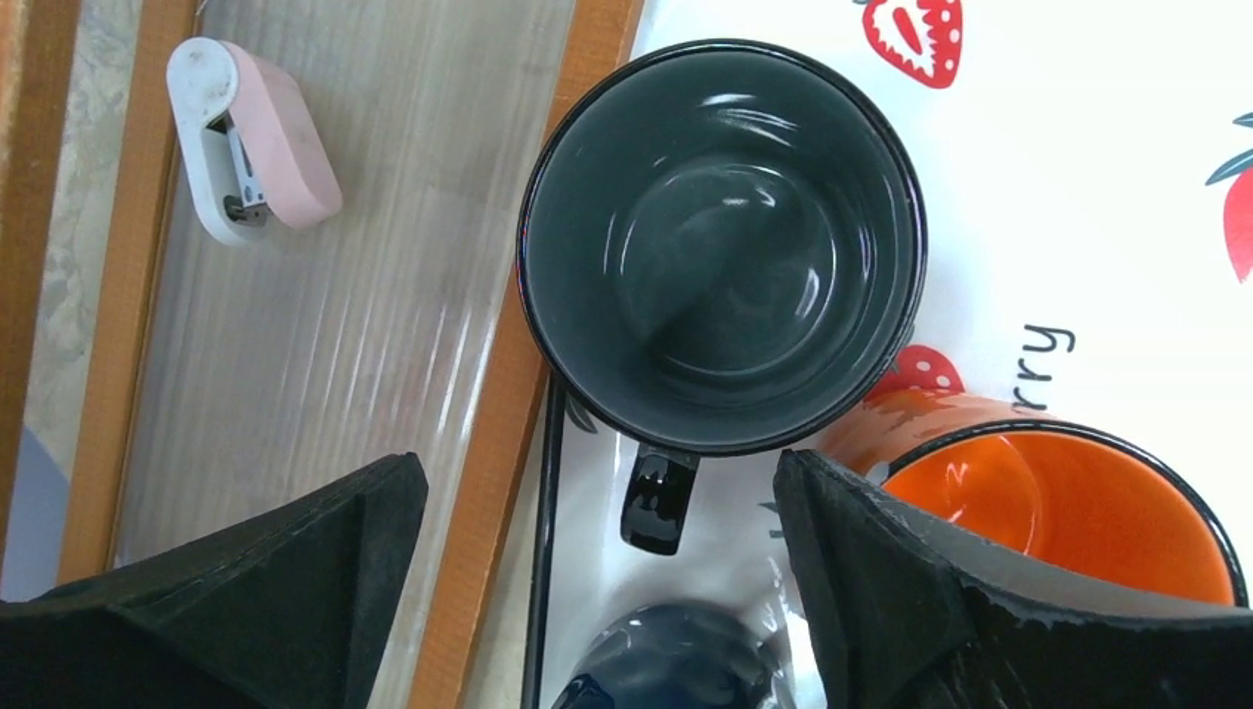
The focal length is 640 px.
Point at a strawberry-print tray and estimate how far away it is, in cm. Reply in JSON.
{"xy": [1067, 104], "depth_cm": 20.0}
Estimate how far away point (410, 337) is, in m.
0.249
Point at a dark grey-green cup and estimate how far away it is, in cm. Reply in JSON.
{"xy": [724, 232], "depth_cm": 22.0}
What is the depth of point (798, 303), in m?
0.219
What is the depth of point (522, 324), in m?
0.218
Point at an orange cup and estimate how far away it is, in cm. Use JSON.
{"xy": [1038, 480], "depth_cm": 20.6}
